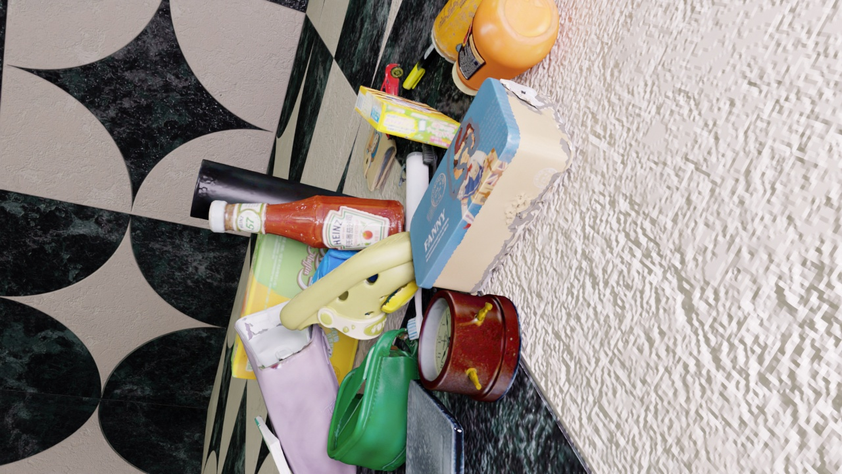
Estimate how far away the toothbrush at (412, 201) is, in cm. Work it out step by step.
Opposite edges: (417, 152), (417, 337)
Real size across the view ≈ 19.8 cm
Size in pixels = 337 − 152 = 185 px
Focal length ≈ 600 px
Depth = focal length × real size / size in pixels = 600 × 19.8 / 185 = 64.2 cm
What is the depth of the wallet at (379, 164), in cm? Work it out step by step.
Opposite edges: (386, 133), (370, 191)
Real size across the view ≈ 8.7 cm
Size in pixels = √((386 − 370)² + (191 − 133)²) = 60 px
Depth = focal length × real size / size in pixels = 600 × 8.7 / 60 = 87.0 cm
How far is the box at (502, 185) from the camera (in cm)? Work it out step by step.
Opposite edges: (532, 89), (425, 287)
Real size across the view ≈ 18.2 cm
Size in pixels = √((532 − 425)² + (287 − 89)²) = 225 px
Depth = focal length × real size / size in pixels = 600 × 18.2 / 225 = 48.5 cm
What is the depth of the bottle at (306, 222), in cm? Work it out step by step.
Opposite edges: (209, 222), (404, 222)
Real size across the view ≈ 21.2 cm
Size in pixels = 404 − 209 = 195 px
Depth = focal length × real size / size in pixels = 600 × 21.2 / 195 = 65.2 cm
